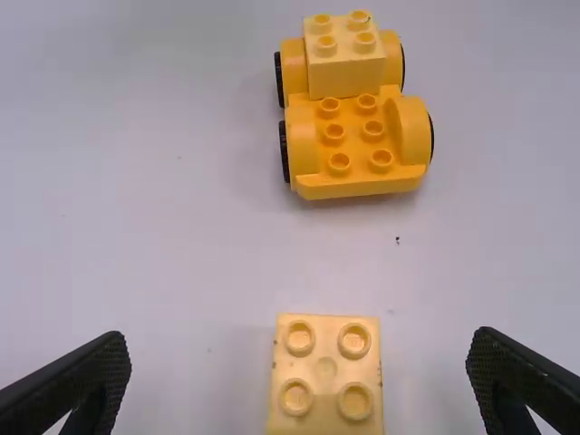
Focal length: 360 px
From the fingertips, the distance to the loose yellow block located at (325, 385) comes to 1.4 cm.
